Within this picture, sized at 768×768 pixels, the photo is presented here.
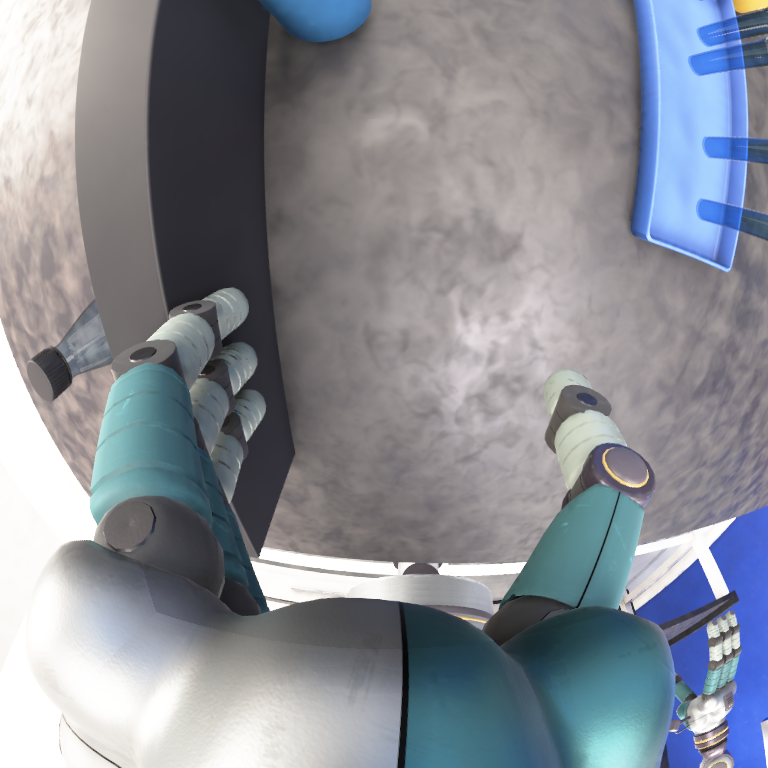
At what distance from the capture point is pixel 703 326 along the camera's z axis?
0.888ft

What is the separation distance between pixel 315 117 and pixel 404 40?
101mm

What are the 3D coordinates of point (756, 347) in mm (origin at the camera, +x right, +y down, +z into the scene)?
(539, -53, 270)

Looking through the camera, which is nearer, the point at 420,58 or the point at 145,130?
the point at 145,130

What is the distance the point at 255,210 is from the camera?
0.766ft

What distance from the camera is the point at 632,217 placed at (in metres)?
0.224

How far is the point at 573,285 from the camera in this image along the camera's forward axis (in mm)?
271

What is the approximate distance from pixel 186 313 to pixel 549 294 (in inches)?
11.30

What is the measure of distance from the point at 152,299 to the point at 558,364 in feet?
1.138

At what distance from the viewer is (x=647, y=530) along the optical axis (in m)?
0.490

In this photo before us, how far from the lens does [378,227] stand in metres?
0.259

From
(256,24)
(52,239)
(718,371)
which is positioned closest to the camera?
(256,24)

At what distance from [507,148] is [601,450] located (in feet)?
0.779

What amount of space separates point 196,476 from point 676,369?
0.468 meters

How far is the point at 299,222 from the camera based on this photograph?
0.849 ft

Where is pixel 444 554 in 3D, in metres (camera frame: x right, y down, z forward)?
(0.102, 0.289, 0.515)

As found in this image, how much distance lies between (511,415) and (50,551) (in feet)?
21.271

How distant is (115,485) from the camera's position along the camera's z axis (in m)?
0.054

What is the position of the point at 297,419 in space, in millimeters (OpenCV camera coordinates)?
(-98, 40, 373)

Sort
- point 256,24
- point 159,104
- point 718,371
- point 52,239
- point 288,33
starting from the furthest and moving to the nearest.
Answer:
1. point 718,371
2. point 52,239
3. point 288,33
4. point 256,24
5. point 159,104

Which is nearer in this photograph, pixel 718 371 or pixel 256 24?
pixel 256 24

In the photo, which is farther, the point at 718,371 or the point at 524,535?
the point at 524,535

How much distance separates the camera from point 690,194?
19.6cm
